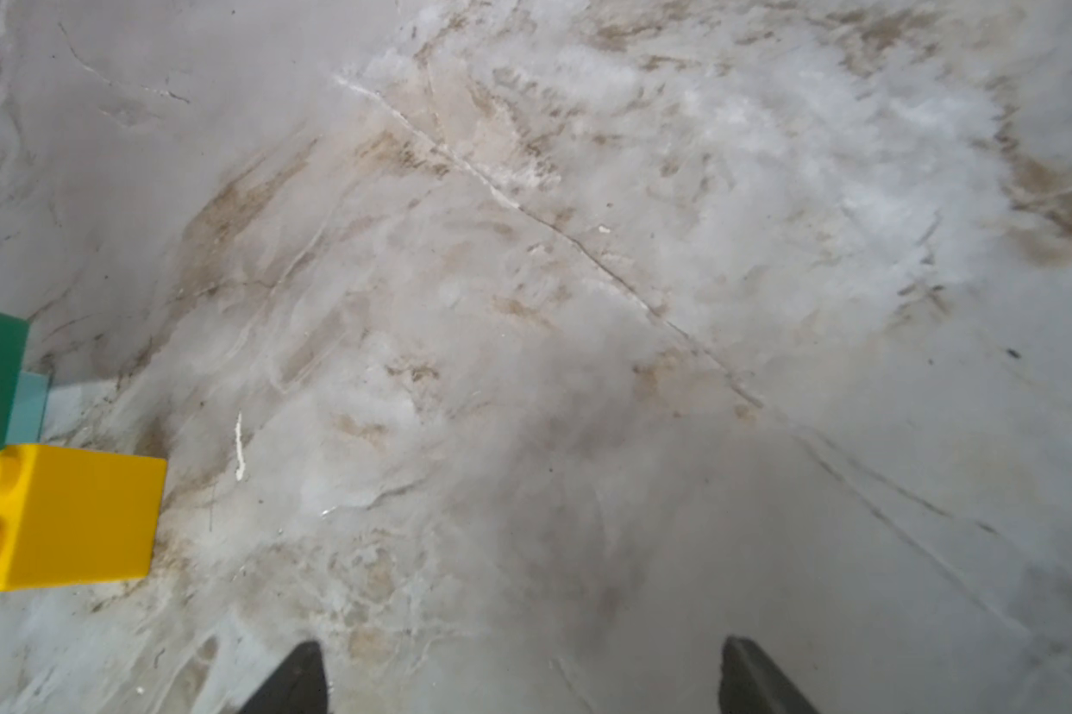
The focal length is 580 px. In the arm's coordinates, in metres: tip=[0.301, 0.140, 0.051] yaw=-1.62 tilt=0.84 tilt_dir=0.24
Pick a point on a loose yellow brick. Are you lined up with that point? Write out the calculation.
Loose yellow brick: pixel (60, 516)
Spot straight below the gripper: (581, 641)
Error right in the image ~ -0.123 m
Error up in the image ~ 0.024 m
Image right, in the arm's axes = (cos(yaw), sin(yaw)) = (cos(-1.62), sin(-1.62)) = (-0.049, -0.999)
Image up, in the arm's axes = (-sin(yaw), cos(yaw)) = (0.999, -0.049)
Move = error right * image right + error up * image up = -0.123 * (-0.049, -0.999) + 0.024 * (0.999, -0.049) = (0.030, 0.122) m
Goal = tip + move = (0.301, 0.140) + (0.030, 0.122) = (0.331, 0.262) m
Length of the move = sqrt(0.030**2 + 0.122**2) = 0.126 m
Lined up (within 0.02 m)? 0.126 >= 0.02, so no
